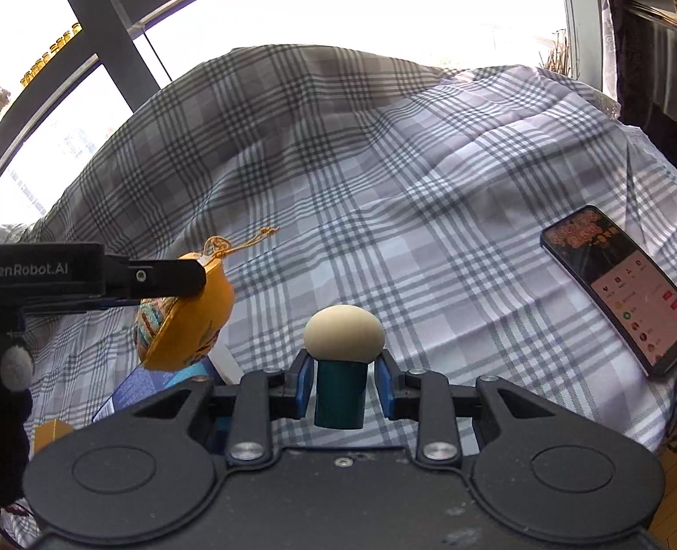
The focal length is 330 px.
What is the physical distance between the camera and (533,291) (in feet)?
0.75

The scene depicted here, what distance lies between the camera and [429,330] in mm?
246

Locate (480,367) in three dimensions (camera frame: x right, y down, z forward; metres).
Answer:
(0.101, 0.066, 0.212)

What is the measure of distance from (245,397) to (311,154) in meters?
0.43

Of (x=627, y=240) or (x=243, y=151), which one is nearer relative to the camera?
(x=627, y=240)

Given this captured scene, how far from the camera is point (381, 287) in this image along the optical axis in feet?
0.94

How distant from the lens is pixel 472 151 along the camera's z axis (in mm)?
311

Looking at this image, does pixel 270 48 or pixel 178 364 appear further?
pixel 270 48

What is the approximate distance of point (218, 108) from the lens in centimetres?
41.7

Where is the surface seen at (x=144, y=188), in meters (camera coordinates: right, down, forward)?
(-0.314, -0.139, 0.452)

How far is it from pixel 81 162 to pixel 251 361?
613 mm

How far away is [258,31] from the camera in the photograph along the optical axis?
0.50 meters

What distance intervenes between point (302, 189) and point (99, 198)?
36.8 cm

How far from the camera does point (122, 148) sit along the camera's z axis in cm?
42.7

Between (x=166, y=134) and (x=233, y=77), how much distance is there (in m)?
0.13

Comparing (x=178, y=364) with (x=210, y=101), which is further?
(x=210, y=101)

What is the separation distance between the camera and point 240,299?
34.5 centimetres

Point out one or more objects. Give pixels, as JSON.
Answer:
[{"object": "windows", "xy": [51, 132]}]
